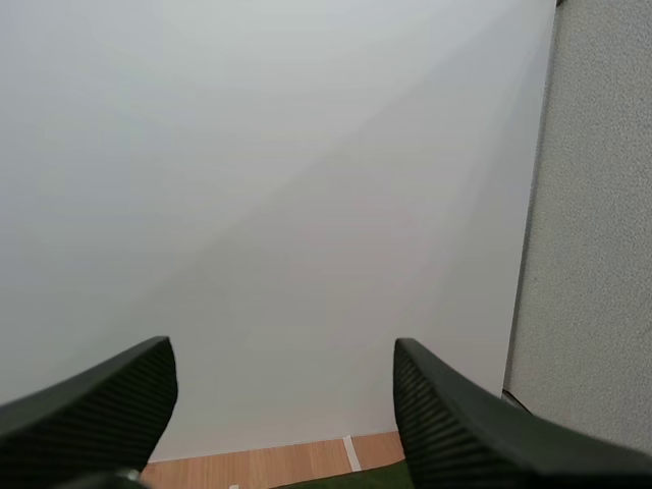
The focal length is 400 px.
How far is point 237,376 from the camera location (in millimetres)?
525

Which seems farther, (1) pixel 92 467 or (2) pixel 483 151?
(2) pixel 483 151

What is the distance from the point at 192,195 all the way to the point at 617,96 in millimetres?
474

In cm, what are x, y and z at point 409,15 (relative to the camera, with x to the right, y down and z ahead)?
(9.1, -26.8, 45.2)

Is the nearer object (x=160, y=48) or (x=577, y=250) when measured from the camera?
(x=160, y=48)

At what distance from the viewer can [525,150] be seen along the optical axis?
52.3 centimetres

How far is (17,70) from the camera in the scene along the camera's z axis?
1.274ft

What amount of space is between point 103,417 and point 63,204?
43.4cm

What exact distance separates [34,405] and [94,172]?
425 mm

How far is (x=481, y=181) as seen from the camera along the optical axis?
52.3cm

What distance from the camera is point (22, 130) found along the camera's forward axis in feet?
1.322

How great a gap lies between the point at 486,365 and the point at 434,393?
0.584 metres

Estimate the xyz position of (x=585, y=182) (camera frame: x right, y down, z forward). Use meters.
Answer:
(0.298, -0.076, 0.456)

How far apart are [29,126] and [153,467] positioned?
17.76 inches

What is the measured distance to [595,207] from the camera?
1.466ft

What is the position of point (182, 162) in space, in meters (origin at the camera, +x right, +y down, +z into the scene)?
(-0.166, -0.096, 0.443)

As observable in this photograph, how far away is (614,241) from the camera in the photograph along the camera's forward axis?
1.399 ft

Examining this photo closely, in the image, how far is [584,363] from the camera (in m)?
0.477

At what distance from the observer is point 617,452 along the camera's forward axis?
5.6 centimetres

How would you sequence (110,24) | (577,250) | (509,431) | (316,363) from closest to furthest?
(509,431) → (110,24) → (577,250) → (316,363)

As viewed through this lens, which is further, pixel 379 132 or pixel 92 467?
pixel 379 132

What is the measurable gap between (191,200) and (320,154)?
160mm

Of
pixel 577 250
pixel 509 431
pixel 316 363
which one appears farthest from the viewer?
pixel 316 363
